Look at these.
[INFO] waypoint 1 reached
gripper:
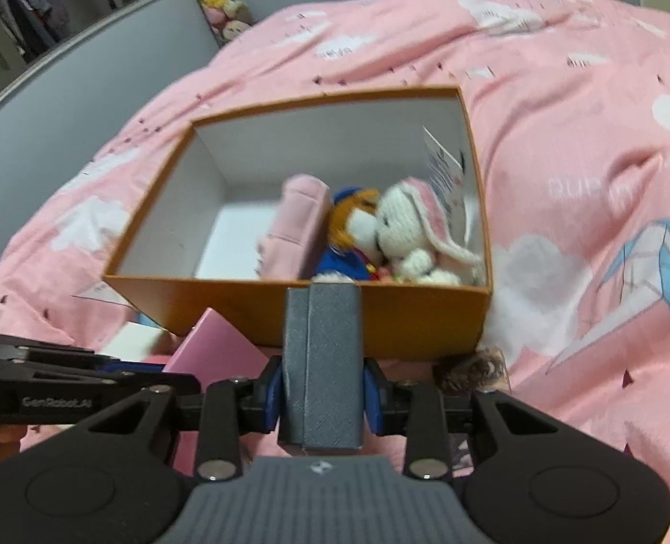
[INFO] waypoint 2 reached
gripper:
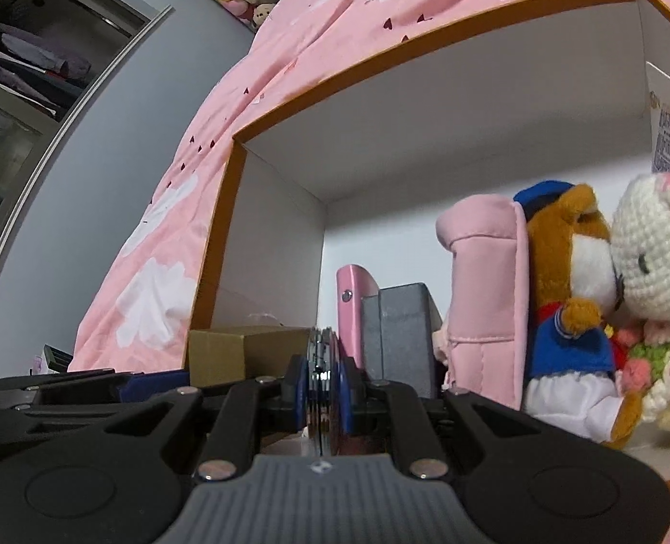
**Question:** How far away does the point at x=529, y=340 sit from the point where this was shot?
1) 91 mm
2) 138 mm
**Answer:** 2) 138 mm

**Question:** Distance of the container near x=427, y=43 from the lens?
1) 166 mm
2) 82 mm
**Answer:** 1) 166 mm

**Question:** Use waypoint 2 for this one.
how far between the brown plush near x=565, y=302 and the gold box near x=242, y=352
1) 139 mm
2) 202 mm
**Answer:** 1) 139 mm

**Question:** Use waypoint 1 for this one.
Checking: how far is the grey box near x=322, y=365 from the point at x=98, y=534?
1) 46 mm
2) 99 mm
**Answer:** 2) 99 mm

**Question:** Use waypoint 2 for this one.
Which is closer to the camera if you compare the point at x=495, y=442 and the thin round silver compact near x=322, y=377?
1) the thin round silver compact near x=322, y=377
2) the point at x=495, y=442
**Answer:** 2) the point at x=495, y=442

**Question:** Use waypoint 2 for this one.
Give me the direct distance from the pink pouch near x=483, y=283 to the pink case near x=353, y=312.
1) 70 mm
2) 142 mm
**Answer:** 1) 70 mm

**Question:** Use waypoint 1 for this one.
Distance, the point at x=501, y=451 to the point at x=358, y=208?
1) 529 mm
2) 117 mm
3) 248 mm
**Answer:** 3) 248 mm

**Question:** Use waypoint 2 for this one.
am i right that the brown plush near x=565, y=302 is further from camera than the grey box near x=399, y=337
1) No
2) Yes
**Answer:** 1) No

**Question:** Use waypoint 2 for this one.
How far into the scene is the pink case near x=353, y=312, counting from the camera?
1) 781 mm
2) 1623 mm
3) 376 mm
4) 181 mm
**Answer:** 4) 181 mm

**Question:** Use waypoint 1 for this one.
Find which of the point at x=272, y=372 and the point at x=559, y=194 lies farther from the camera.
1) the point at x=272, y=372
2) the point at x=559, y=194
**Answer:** 2) the point at x=559, y=194

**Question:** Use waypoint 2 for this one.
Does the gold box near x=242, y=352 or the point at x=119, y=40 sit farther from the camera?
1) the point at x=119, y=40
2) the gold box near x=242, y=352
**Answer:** 1) the point at x=119, y=40

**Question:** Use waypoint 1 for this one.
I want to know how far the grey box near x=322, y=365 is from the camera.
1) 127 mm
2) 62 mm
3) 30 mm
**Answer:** 1) 127 mm

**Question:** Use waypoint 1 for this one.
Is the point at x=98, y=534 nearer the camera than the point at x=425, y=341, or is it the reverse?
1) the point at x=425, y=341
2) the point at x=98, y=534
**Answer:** 2) the point at x=98, y=534

